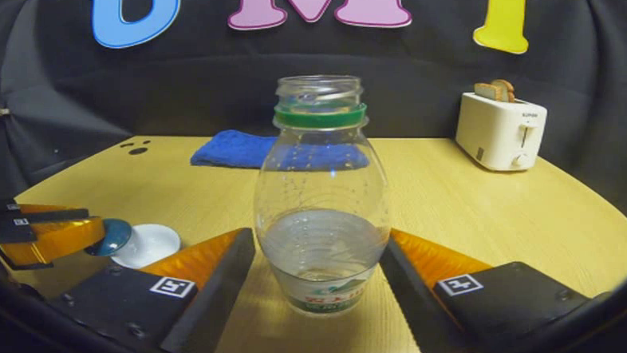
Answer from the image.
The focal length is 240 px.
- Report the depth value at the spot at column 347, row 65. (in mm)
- 443 millimetres.
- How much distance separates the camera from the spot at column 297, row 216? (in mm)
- 95 millimetres.
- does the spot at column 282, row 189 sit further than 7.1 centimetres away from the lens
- Yes.
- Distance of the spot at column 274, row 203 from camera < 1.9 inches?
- No.
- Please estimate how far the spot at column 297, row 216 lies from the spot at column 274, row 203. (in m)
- 0.012 metres.
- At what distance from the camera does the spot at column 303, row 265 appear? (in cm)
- 10.3 centimetres.
